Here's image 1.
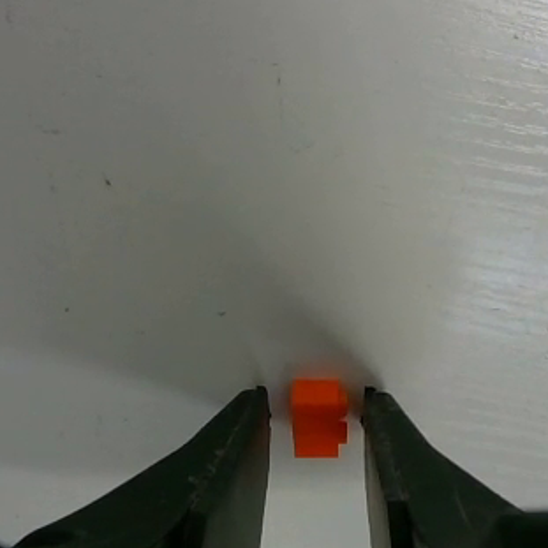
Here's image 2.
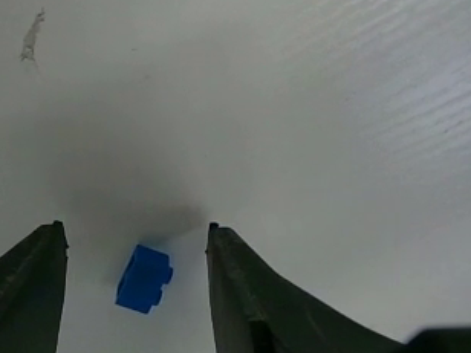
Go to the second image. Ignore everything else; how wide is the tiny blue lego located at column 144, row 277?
1.1 cm

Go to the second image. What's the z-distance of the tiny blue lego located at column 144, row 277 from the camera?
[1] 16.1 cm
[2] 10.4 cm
1

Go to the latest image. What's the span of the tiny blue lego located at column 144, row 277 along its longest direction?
1.8 cm

